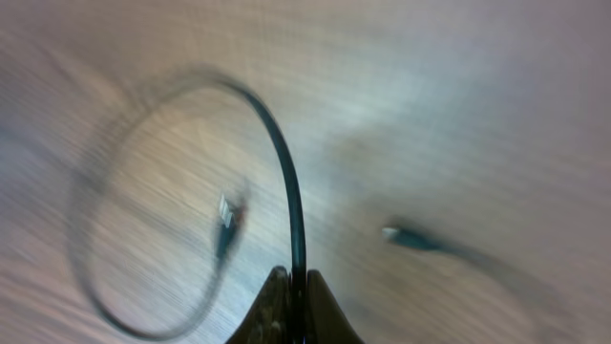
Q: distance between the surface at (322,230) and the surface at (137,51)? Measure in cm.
19.5

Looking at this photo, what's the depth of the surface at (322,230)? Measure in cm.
21.7

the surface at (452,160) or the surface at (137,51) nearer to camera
surface at (452,160)

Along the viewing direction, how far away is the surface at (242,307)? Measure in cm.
22.9

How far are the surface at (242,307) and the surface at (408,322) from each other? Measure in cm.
11.8

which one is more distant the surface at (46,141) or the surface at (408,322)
surface at (46,141)

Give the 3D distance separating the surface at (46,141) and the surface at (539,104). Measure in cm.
36.6

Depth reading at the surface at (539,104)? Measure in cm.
19.1

